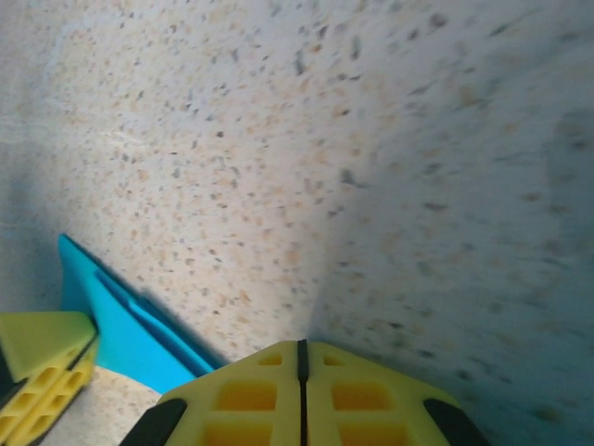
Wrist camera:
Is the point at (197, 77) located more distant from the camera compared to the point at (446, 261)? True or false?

true

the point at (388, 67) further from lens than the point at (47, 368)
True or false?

false

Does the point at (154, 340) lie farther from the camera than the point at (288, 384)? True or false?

true

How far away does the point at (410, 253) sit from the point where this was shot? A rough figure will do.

approximately 8cm

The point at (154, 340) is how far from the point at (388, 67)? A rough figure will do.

approximately 13cm

